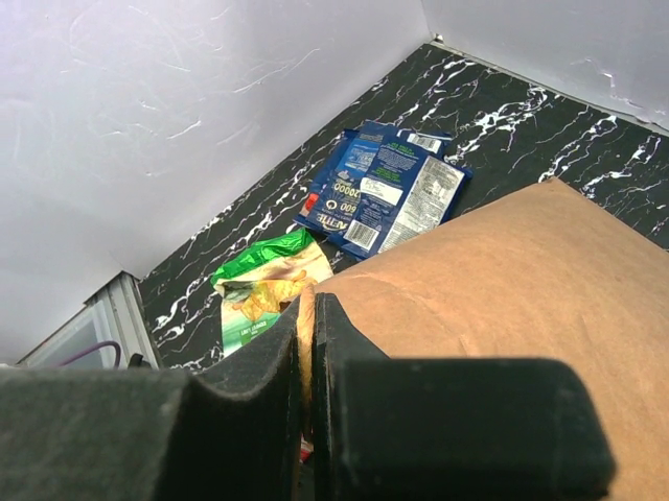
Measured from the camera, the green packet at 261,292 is 542 mm away.
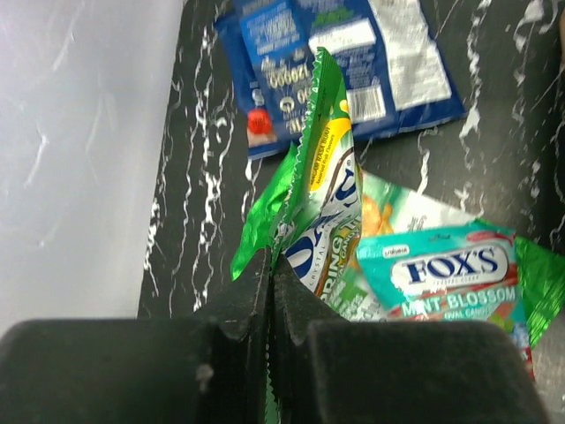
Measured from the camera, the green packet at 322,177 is 132 mm away.
